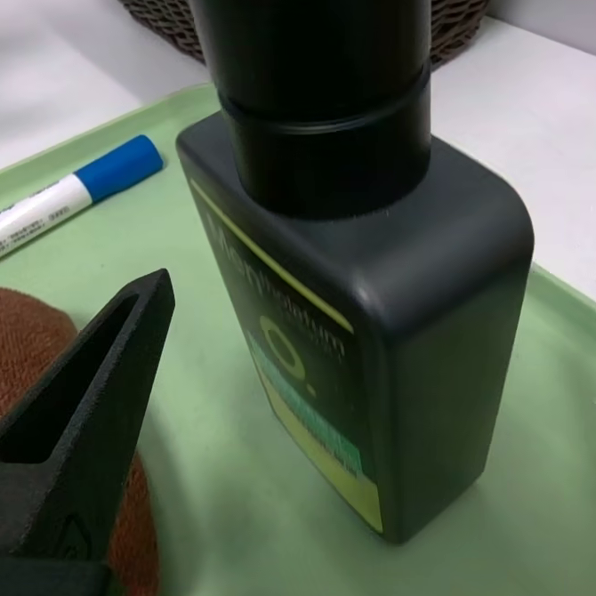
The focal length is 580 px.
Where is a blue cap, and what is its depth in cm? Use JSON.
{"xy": [128, 165], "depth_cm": 26.6}
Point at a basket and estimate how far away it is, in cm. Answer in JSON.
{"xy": [453, 36], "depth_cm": 32.1}
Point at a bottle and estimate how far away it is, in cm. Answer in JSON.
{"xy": [369, 231], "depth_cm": 8.5}
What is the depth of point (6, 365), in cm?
15.2
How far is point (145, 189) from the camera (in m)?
0.273
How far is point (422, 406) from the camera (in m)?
0.101
